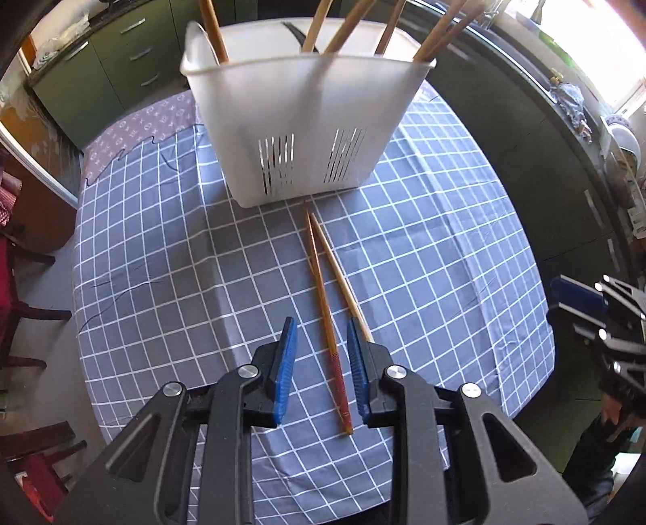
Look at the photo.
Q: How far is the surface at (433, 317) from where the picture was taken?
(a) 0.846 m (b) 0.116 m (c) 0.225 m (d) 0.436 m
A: (c) 0.225 m
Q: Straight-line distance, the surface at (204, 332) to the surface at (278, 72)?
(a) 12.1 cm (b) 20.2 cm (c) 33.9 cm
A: (b) 20.2 cm
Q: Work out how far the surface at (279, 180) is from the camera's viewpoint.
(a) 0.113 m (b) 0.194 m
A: (b) 0.194 m
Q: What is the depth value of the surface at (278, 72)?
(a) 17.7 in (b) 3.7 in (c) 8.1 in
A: (b) 3.7 in
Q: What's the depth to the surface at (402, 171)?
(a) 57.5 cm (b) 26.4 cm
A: (b) 26.4 cm
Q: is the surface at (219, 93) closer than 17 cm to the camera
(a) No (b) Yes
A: (b) Yes
